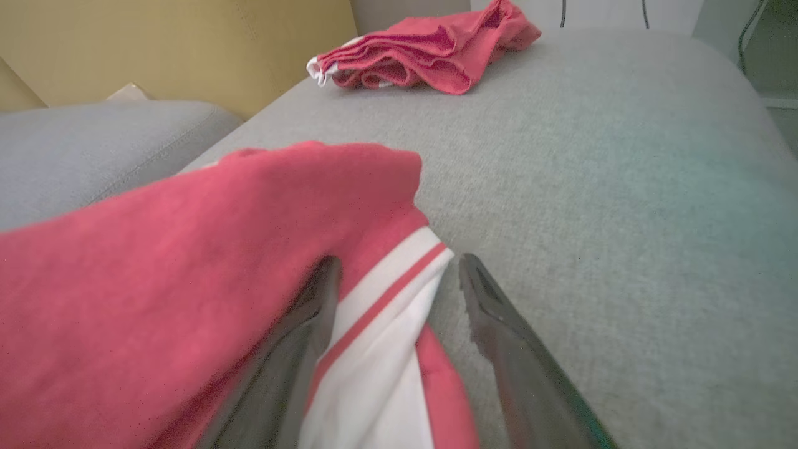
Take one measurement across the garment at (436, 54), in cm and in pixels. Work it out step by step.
True size ~ 21.0 cm
Edges: (317, 80), (540, 33)
Apparent size = sqrt((540 - 317)**2 + (80 - 33)**2) = 228 px
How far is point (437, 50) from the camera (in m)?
0.226
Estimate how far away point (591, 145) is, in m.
0.184
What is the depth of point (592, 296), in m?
0.119
